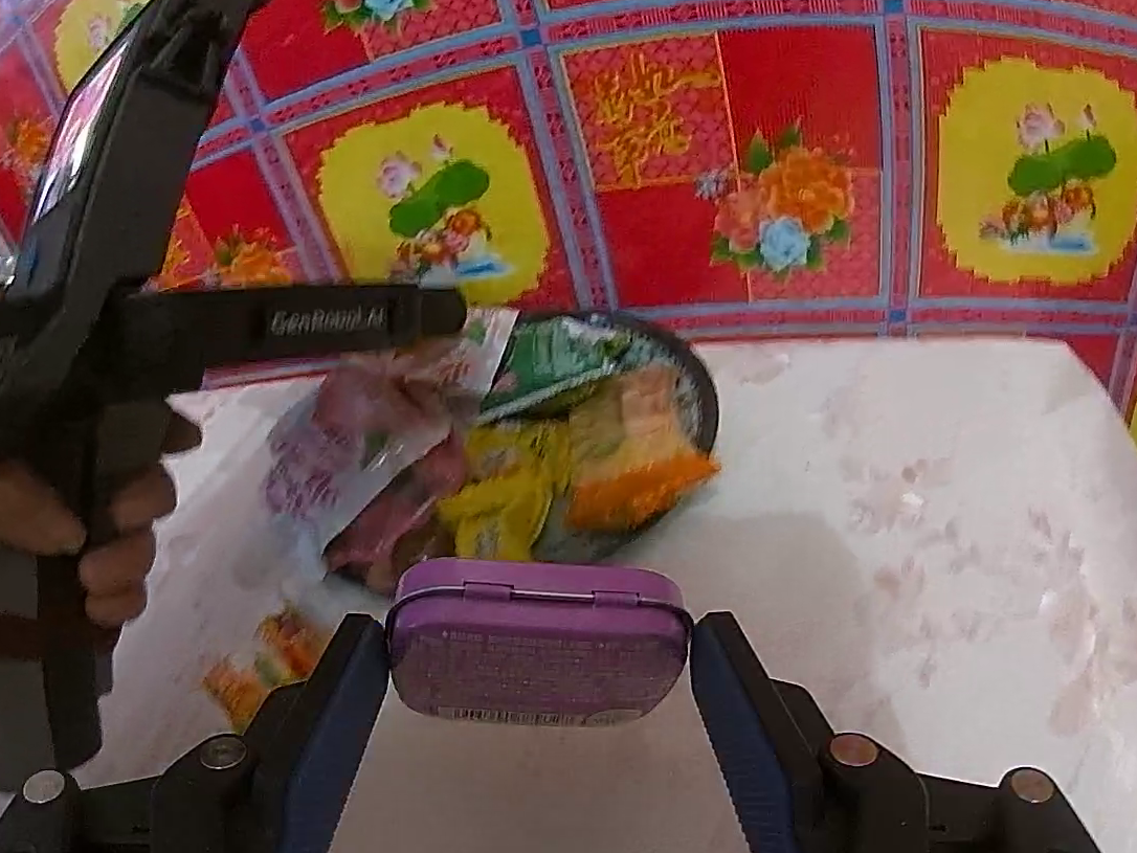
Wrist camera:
the purple tin overall length (millimeters): 54
nearer the camera, the plate or the white marbled table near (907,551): white marbled table
the purple tin distance from lens (millimeters): 110
